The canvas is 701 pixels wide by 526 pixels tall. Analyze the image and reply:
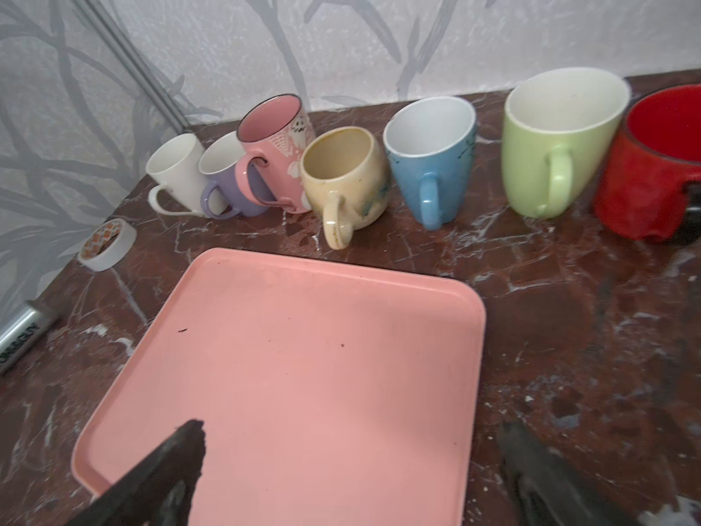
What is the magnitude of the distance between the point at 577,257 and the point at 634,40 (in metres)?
0.312

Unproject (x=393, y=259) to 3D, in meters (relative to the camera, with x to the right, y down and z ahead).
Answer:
(0.048, -0.003, 0.332)

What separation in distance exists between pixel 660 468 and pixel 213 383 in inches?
14.33

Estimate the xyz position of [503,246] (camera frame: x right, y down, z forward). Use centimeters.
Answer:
(15.5, -1.6, 30.1)

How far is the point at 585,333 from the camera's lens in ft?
0.782

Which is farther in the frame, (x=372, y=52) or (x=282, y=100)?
(x=372, y=52)

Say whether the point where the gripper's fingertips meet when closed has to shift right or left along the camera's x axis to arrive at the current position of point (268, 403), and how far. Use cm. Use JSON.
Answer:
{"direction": "left", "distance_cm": 7.7}

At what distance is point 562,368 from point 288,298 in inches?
10.43

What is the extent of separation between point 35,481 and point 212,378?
0.225m

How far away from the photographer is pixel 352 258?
35.1 centimetres

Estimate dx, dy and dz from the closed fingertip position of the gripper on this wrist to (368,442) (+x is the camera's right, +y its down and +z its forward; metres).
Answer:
(0.017, 0.085, 0.146)

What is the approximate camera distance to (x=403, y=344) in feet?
0.900

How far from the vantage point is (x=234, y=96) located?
66.3 cm

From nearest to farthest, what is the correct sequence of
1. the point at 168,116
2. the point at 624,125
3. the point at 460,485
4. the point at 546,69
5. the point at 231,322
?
1. the point at 460,485
2. the point at 624,125
3. the point at 231,322
4. the point at 546,69
5. the point at 168,116

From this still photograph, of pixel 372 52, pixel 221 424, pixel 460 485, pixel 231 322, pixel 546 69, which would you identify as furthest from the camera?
pixel 372 52

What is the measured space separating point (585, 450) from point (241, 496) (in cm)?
26.4

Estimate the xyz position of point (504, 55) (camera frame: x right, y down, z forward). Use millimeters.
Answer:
(225, -283, 434)

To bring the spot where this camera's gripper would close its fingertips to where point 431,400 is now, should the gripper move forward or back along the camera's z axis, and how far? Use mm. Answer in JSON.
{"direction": "forward", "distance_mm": 148}

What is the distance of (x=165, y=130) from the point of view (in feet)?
2.501

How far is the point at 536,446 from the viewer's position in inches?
3.05

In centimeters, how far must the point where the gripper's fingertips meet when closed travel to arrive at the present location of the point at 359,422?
17.3

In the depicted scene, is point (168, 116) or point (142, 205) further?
point (168, 116)

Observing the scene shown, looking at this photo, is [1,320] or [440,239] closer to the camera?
[440,239]

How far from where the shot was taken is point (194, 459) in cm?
8.7

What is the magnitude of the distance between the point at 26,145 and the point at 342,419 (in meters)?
0.743

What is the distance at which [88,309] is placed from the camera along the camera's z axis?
18.00 inches

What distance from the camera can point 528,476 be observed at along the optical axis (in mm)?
78
